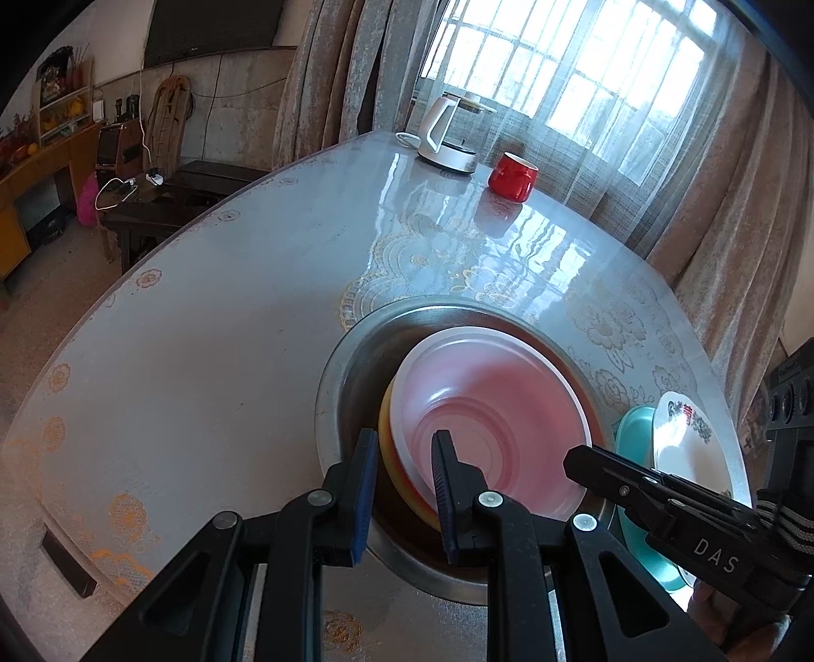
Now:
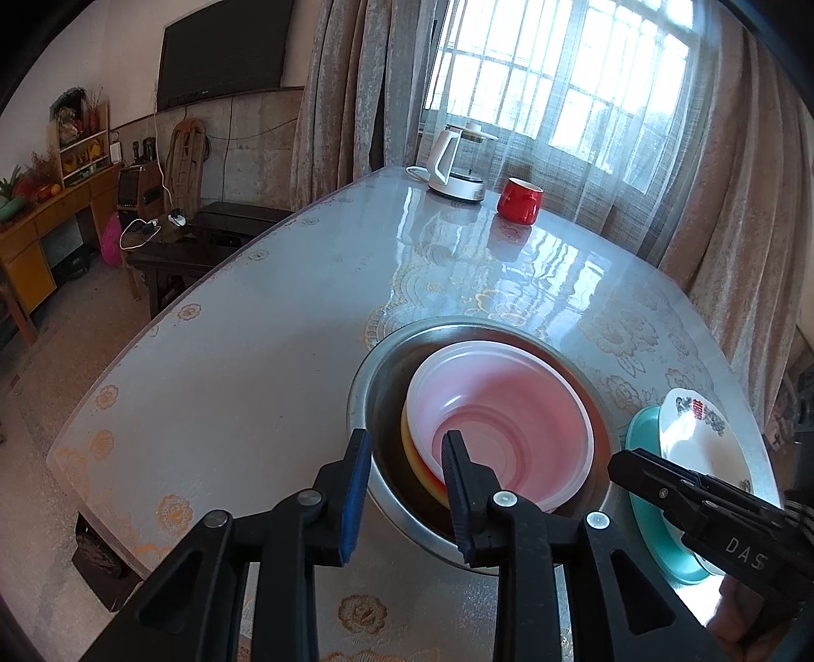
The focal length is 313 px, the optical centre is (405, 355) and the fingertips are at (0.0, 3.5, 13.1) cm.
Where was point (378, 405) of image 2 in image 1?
[353, 395]
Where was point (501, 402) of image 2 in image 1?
[492, 396]
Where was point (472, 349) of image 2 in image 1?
[466, 336]
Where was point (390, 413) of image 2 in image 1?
[367, 404]
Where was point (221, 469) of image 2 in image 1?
[175, 464]
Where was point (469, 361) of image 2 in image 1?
[461, 350]
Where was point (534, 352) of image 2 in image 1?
[532, 343]
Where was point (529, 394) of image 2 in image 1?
[523, 389]
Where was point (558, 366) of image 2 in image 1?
[555, 361]
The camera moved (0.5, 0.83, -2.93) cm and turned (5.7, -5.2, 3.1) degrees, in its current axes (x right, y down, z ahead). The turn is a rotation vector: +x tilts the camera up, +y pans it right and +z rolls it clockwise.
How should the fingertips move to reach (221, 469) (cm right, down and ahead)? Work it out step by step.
Same point in image 1: (175, 464)
Lens distortion: too large to triangulate
Depth by eye ≈ 16.6 cm
Right of the camera ≈ -11.8 cm
Down from the camera ≈ 7.3 cm
From the fingertips = (right, down, depth) - fingertips = (-11.8, 7.3, 16.6) - (0.0, 3.5, 13.1) = (-11.8, 3.8, 3.5) cm
Would closing now pinch that exact spot? no
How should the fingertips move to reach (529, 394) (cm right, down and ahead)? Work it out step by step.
Same point in image 1: (523, 389)
Lens distortion: too large to triangulate
Depth by eye ≈ 20.4 cm
Right of the camera ≈ 8.7 cm
Down from the camera ≈ 2.7 cm
From the fingertips = (right, down, depth) - fingertips = (8.7, 2.7, 20.4) - (0.0, 3.5, 13.1) = (8.7, -0.8, 7.3) cm
Would closing now pinch that exact spot? no
